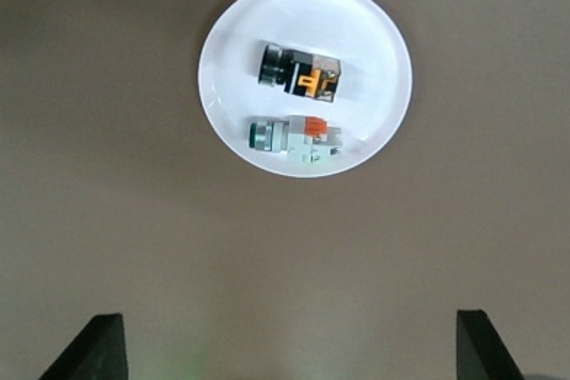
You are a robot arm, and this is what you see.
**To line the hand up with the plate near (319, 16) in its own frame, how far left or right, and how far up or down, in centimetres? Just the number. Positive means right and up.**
(0.7, 10.7)

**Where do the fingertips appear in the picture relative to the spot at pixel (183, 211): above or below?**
below

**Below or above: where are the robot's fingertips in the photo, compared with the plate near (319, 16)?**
below

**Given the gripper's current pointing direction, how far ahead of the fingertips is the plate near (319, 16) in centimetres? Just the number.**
32.5

